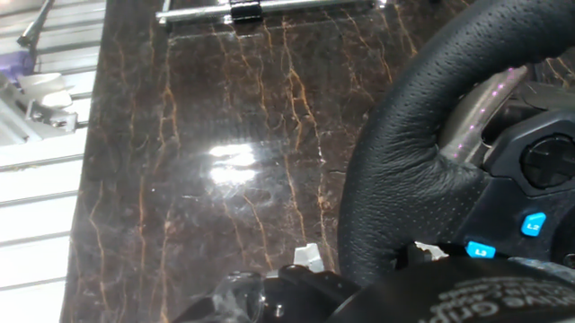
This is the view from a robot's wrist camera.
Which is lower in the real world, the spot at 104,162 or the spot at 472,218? the spot at 104,162
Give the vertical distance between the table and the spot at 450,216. 16.0 cm
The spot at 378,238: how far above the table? 15.4 cm
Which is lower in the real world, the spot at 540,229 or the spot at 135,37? the spot at 135,37
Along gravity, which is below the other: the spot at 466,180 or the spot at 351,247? the spot at 351,247
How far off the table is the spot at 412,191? 17.2 cm
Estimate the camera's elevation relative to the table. 34.9 cm
